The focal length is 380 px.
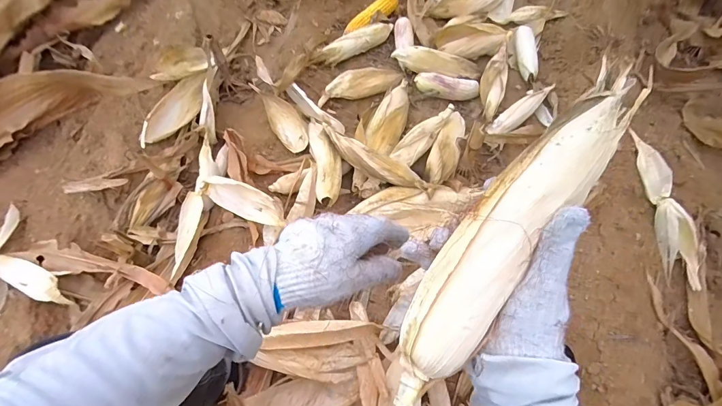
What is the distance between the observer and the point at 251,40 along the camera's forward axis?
1.144 m

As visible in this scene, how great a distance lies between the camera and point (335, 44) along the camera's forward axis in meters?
1.057

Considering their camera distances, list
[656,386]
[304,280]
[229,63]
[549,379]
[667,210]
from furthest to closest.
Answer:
1. [229,63]
2. [667,210]
3. [656,386]
4. [304,280]
5. [549,379]

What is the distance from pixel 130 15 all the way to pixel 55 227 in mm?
658

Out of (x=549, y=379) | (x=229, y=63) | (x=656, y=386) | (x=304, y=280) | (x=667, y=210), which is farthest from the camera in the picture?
(x=229, y=63)

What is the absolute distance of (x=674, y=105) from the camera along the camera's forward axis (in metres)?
1.025

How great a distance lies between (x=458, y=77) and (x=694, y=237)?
650 mm

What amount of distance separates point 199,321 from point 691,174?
1.159 meters

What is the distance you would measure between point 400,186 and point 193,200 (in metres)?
0.475

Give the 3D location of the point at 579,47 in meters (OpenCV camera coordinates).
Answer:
(0.620, -0.440, 1.084)

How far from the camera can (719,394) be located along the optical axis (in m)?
0.716

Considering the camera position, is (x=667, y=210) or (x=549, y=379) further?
(x=667, y=210)

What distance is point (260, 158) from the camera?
902 mm

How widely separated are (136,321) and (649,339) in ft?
2.920

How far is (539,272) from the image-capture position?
28.2 centimetres

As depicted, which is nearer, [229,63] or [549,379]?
[549,379]

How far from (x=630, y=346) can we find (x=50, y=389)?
0.885m

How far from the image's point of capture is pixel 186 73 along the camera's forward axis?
3.225 feet

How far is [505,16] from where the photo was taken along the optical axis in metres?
1.209

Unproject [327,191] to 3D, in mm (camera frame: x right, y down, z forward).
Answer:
(-74, -25, 839)

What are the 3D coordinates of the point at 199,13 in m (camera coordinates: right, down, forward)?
(-0.476, -0.559, 1.133)

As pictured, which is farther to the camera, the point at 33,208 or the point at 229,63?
the point at 229,63

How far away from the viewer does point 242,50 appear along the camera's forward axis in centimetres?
112.3
